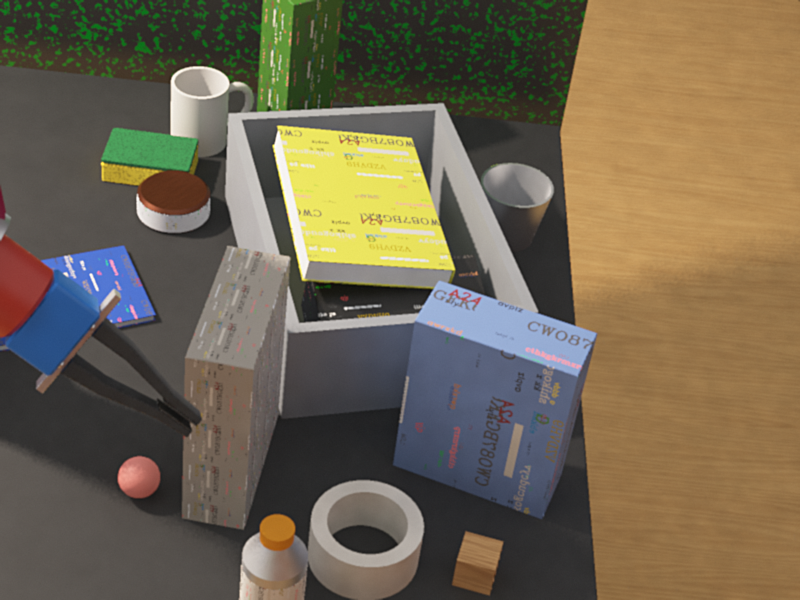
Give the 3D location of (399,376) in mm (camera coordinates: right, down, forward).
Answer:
(-1, 79, 1579)

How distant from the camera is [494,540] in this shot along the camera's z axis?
1.437 metres

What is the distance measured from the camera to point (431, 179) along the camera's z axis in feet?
6.124

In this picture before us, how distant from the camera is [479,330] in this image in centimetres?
141.6

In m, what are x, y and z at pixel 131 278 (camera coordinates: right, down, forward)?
(-0.300, -0.024, 1.705)

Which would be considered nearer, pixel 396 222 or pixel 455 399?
pixel 455 399

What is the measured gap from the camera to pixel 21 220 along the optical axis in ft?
5.825

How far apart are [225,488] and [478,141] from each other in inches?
28.97

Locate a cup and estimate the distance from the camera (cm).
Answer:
(518,193), 184.9 cm

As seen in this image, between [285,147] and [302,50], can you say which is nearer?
[285,147]

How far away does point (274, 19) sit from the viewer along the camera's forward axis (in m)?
1.855

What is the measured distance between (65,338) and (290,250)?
74.4 centimetres

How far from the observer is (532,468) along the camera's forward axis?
4.837ft

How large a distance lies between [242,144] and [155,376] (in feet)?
2.254

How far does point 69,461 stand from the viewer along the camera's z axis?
4.933 feet

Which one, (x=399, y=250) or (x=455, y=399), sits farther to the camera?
(x=399, y=250)

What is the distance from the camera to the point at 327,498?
1439 millimetres

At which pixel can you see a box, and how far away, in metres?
(234,386), 1.340 metres

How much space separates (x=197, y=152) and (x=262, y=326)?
57.0 cm
